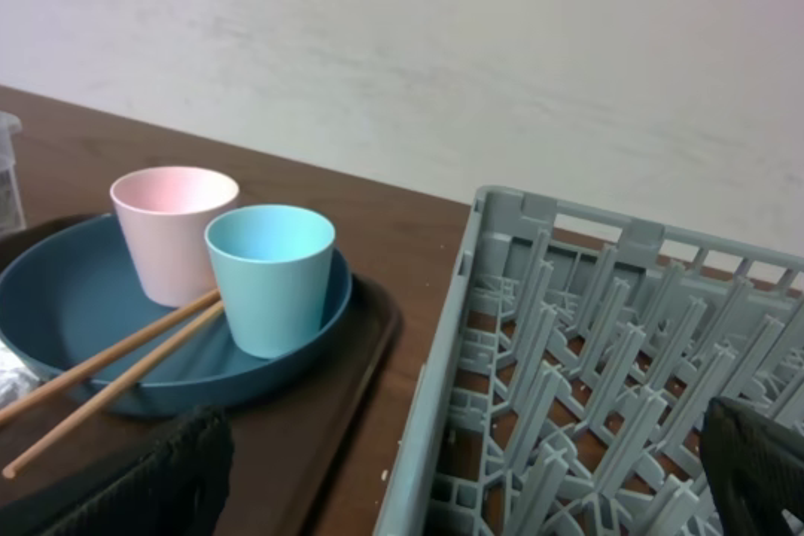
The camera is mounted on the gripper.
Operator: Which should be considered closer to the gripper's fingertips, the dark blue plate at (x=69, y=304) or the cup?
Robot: The cup
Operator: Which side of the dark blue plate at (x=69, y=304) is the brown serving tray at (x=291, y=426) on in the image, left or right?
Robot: Right
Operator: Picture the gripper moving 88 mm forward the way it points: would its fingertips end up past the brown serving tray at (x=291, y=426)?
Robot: No
